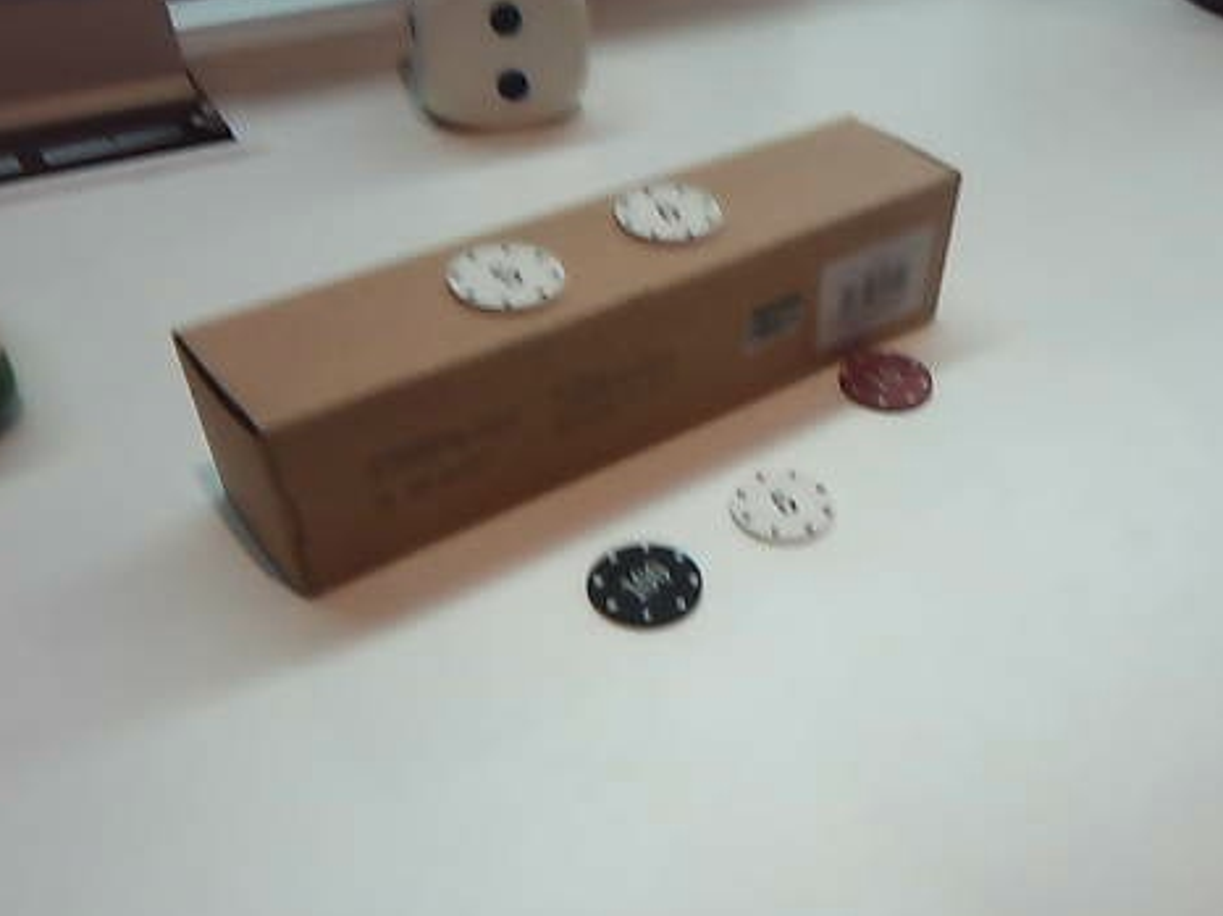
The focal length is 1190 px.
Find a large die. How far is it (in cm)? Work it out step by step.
Location: (497, 48)
Edge pixels: (410, 56), (586, 56)
Size in the image = 586 - 410 = 176 px
True size ≈ 8.6 cm
Distance = focal length * true size / size in the image = 1190 * 8.6 / 176 = 58.1 cm
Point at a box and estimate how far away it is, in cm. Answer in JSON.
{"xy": [379, 416], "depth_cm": 36.2}
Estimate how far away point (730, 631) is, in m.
0.390
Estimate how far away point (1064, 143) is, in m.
0.646
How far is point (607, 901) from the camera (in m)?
0.320
